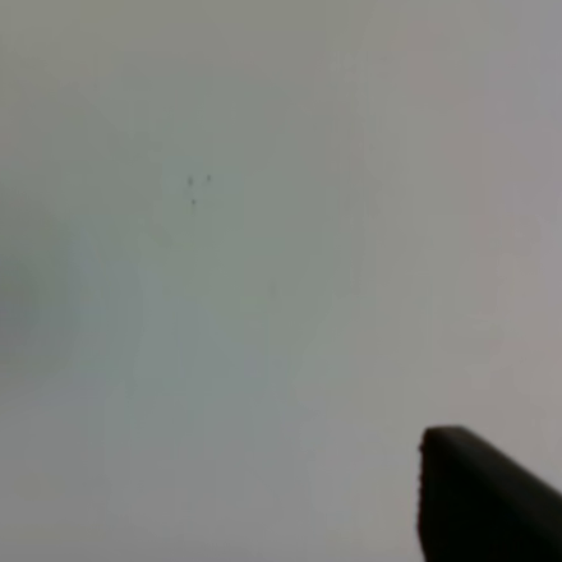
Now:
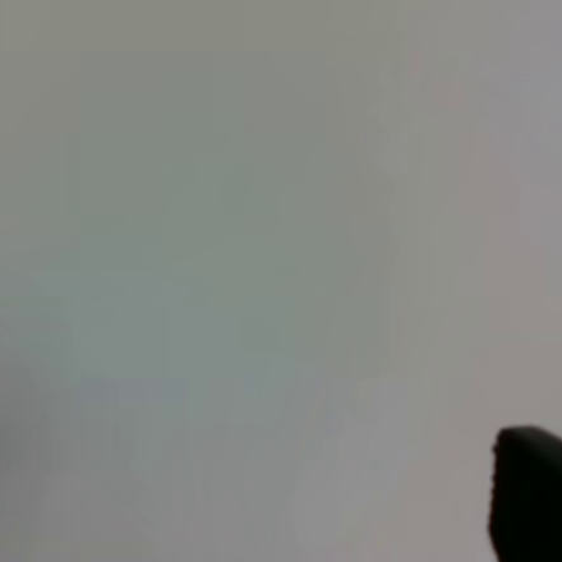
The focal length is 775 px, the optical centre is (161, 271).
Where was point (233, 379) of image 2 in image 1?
[236, 436]
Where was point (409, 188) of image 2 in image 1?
[429, 131]
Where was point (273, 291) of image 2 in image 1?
[272, 309]
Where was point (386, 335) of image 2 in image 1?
[416, 347]
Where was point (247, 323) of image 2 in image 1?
[244, 358]
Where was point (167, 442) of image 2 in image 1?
[170, 528]
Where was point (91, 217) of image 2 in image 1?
[38, 245]
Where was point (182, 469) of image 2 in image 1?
[191, 559]
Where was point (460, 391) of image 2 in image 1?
[515, 409]
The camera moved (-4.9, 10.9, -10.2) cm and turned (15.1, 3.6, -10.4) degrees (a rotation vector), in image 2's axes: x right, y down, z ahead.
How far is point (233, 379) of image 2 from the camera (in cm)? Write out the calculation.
In image 1: (236, 436)
Lens distortion: small
Corrected for the turn = (236, 436) rotated by (-15.1, -3.6, 10.4) degrees = (138, 674)
Disparity in y = 674 - 379 = 295 px
Pixels from centre = 674 - 271 = 403 px
Depth = (focal length · move down - pixels from centre · move ahead) / disparity = (775 · 10.9 - 403 · (-10.2)) / 295 = (8447.5 - (-4110.6)) / 295 = 12558.1 / 295 = 42.6 cm
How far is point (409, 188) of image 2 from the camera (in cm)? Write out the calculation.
In image 1: (429, 131)
Lens distortion: small
Corrected for the turn = (429, 131) rotated by (-15.1, -3.6, 10.4) degrees = (376, 382)
Disparity in y = 382 - 188 = 194 px
Pixels from centre = 382 - 271 = 111 px
Depth = (focal length · move down - pixels from centre · move ahead) / disparity = (775 · 10.9 - 111 · (-10.2)) / 194 = (8447.5 - (-1132.2)) / 194 = 9579.7 / 194 = 49.4 cm
